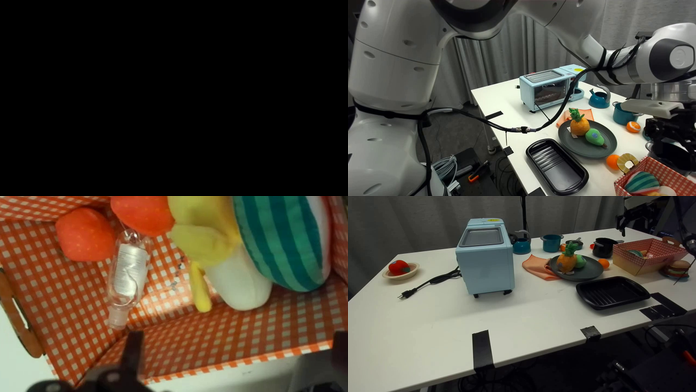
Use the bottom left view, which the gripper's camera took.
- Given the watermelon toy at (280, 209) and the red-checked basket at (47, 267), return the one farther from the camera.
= red-checked basket
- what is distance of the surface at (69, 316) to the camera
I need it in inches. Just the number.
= 13.0
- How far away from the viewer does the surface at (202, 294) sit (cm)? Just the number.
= 29.1
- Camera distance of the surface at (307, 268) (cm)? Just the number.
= 22.2
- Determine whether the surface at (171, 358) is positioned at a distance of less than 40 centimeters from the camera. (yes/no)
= yes
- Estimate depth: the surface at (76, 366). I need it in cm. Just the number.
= 32.7
